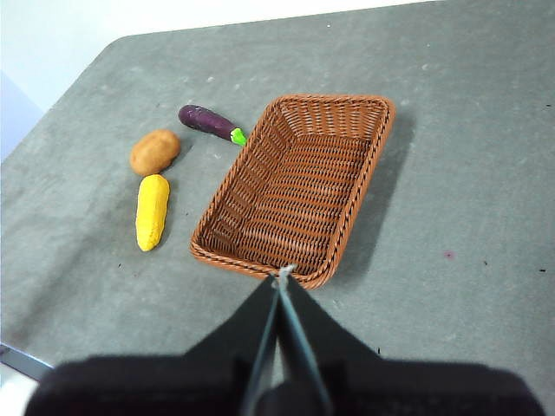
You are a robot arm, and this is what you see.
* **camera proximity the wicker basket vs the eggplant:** The wicker basket
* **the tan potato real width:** 2.4 inches
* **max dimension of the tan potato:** 3.5 inches
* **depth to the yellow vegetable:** 23.6 inches
